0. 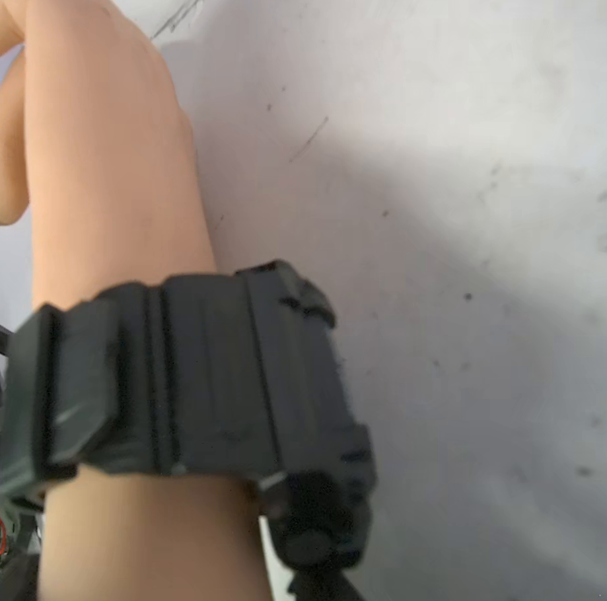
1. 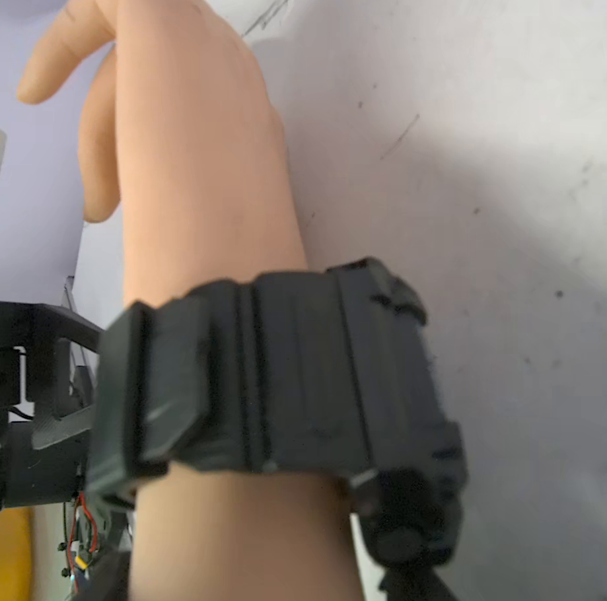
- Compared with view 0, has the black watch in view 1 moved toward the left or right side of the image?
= right
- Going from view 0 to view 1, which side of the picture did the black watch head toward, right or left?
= right
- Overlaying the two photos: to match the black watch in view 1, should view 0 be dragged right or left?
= right
